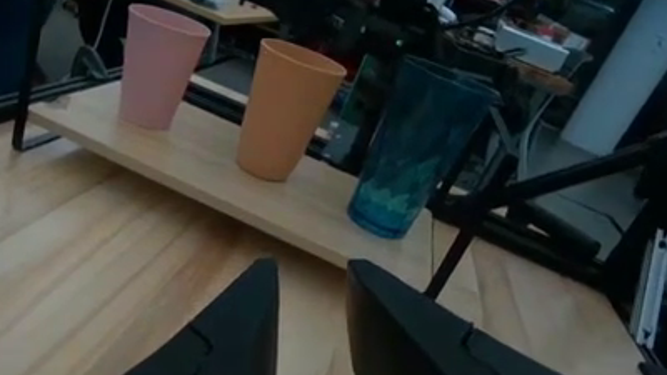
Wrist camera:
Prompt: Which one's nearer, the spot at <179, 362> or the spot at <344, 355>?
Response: The spot at <179, 362>.

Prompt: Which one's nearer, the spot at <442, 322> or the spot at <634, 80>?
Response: The spot at <442, 322>.

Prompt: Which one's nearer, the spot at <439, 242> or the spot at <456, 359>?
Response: The spot at <456, 359>.

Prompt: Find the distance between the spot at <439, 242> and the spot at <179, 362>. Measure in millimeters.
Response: 654 millimetres.

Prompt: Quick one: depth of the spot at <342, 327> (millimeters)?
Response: 452 millimetres.

